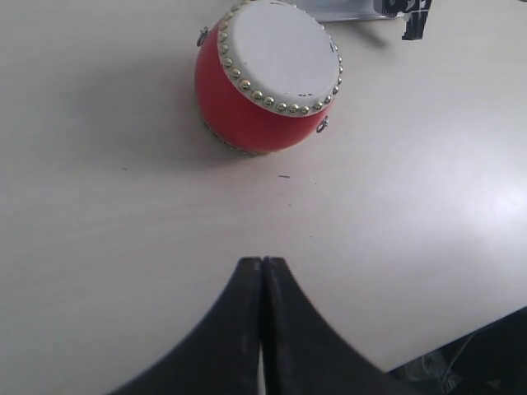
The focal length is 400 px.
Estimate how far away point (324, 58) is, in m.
0.371
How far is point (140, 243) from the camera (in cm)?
36.2
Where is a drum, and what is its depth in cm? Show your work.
Position in the image: (268, 80)
Edges: (195, 69), (339, 84)
Apparent size = √((339 - 195)² + (84 - 69)²) = 145 px
Actual size ≈ 13.4 cm
Distance from the camera = focal length · actual size / apparent size = 400 · 13.4 / 145 = 37.0 cm
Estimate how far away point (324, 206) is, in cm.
44.6
